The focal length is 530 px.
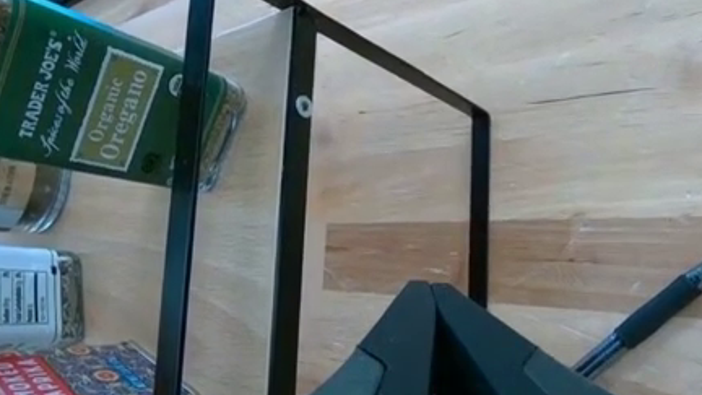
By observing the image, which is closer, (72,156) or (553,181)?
(72,156)

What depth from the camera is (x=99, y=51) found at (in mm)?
149

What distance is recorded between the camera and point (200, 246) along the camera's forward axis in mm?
194

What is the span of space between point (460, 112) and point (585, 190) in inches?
3.37

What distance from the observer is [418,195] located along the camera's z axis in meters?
0.312

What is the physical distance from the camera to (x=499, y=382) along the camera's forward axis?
63mm

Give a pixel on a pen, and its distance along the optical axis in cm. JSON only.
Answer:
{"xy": [649, 317], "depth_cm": 22.2}

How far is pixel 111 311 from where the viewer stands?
228mm

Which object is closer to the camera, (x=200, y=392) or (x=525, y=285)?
(x=200, y=392)

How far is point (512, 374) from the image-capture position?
6.5cm

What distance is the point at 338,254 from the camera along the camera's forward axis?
0.344m

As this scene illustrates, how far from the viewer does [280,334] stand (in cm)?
16.6

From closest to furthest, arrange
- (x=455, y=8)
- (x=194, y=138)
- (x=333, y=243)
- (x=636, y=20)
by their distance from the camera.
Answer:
(x=194, y=138) → (x=636, y=20) → (x=455, y=8) → (x=333, y=243)

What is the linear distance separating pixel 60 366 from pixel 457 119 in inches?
8.88

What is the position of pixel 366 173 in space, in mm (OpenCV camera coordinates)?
(11, -15, 341)

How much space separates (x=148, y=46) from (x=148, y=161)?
0.115 ft

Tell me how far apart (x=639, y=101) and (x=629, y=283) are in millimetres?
86

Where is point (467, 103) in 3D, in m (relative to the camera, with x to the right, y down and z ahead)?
(0.061, -0.049, 0.275)
